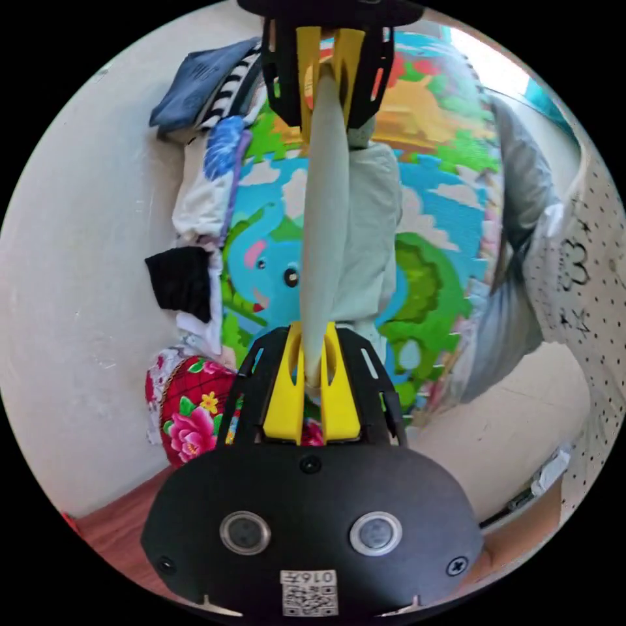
the spot at pixel (256, 159) depth: 44.4 cm
the spot at pixel (469, 375) range from camera: 32.9 cm
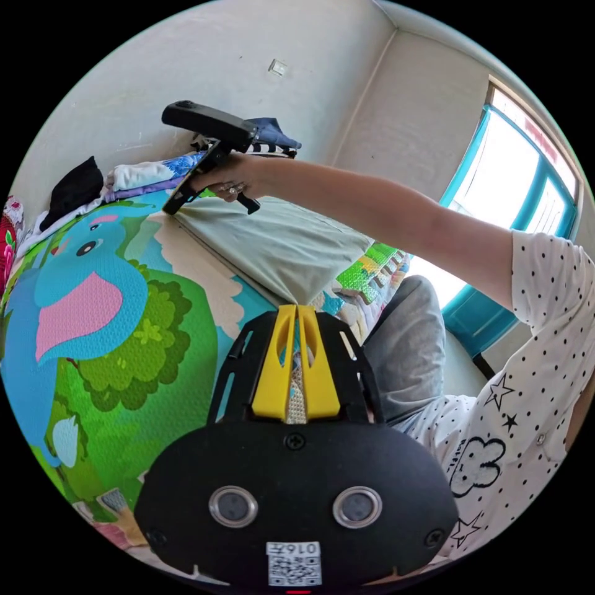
the spot at pixel (348, 194) depth: 20.1 cm
the spot at pixel (406, 180) range from camera: 130.7 cm
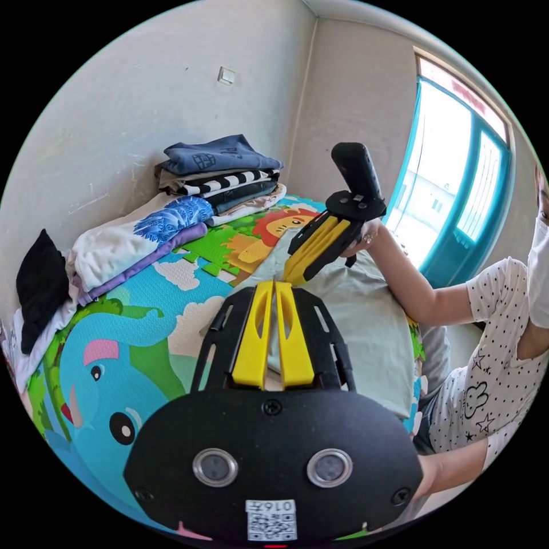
the spot at pixel (243, 363) depth: 6.6 cm
the spot at pixel (141, 293) range from camera: 29.0 cm
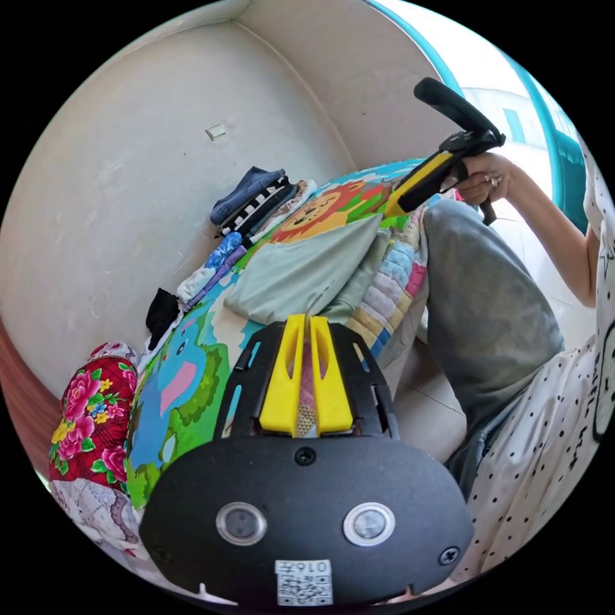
the spot at pixel (180, 440) depth: 25.3 cm
the spot at pixel (286, 190) range from camera: 82.5 cm
